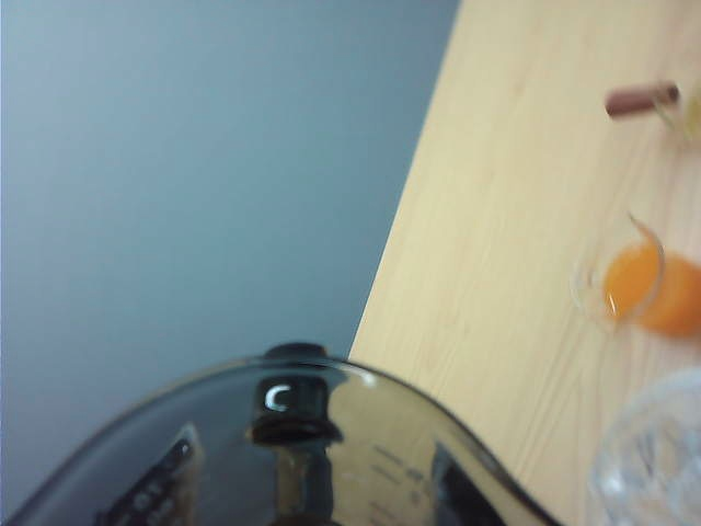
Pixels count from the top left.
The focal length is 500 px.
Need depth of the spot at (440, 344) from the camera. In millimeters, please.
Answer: 517 millimeters
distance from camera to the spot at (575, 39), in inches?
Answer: 18.5 inches
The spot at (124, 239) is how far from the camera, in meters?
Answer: 0.606 meters
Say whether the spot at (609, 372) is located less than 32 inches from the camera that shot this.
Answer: Yep
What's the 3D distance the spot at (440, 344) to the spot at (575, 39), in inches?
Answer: 12.6 inches
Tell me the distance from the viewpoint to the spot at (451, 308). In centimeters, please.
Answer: 51.8 centimeters
